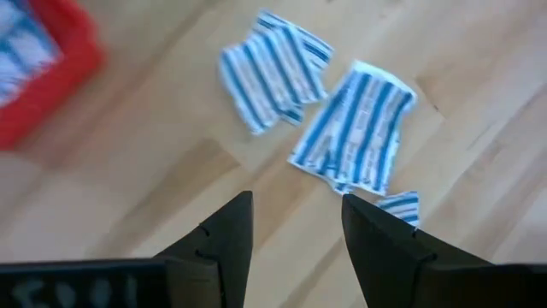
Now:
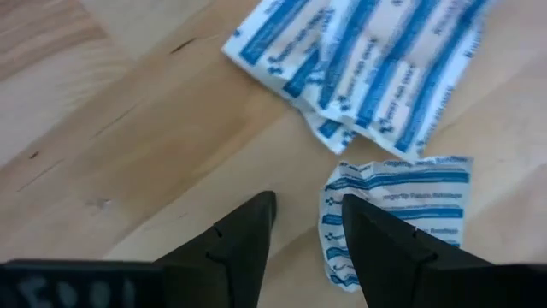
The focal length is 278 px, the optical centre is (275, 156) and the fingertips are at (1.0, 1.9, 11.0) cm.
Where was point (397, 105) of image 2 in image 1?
[370, 170]
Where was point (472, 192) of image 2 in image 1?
[421, 207]
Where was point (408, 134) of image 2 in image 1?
[378, 182]
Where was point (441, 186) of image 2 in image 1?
[405, 206]
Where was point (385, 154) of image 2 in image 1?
[370, 193]
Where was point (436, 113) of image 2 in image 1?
[389, 169]
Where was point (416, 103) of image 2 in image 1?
[379, 167]
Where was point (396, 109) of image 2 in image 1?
[370, 172]
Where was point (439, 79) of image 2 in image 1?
[387, 154]
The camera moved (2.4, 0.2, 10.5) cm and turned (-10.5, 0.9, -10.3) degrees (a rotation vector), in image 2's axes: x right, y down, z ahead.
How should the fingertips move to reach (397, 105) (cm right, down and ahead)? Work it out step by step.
Same point in image 1: (370, 170)
Lens distortion: small
With the camera's turn undone = (370, 170) rotated by (10.5, -0.9, 10.3) degrees = (366, 136)
Shift in x = 366 - 397 = -31 px
Pixels from centre = 366 - 275 = 91 px
Depth = (focal length × move right - pixels from centre × move ahead) / shift = (278 × 2.4 - 91 × 10.5) / (-31) = (667.2 - 955.5) / (-31) = -288.3 / (-31) = 9.3 cm
Right of the camera = (x - centre x) × depth / focal length = (397 - 275) × 9.3 / 278 = 4.1 cm
Down from the camera = (y - centre y) × depth / focal length = (105 - 156) × 9.3 / 278 = -1.7 cm
From the fingertips = (right, down, depth) - fingertips = (4.1, -1.7, 9.3) - (1.0, 1.9, 11.0) = (3.1, -3.6, -1.7) cm
Between the fingers? no
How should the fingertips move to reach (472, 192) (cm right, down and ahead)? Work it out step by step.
Same point in image 1: (421, 207)
Lens distortion: small
With the camera's turn undone = (421, 207) rotated by (10.5, -0.9, 10.3) degrees = (405, 180)
Shift in x = 405 - 472 = -67 px
Pixels from centre = 405 - 275 = 130 px
Depth = (focal length × move right - pixels from centre × move ahead) / shift = (278 × 2.4 - 130 × 10.5) / (-67) = (667.2 - 1365) / (-67) = -697.8 / (-67) = 10.4 cm
Right of the camera = (x - centre x) × depth / focal length = (472 - 275) × 10.4 / 278 = 7.4 cm
Down from the camera = (y - centre y) × depth / focal length = (192 - 156) × 10.4 / 278 = 1.3 cm
From the fingertips = (right, down, depth) - fingertips = (7.4, 1.3, 10.4) - (1.0, 1.9, 11.0) = (6.4, -0.6, -0.6) cm
Between the fingers? no
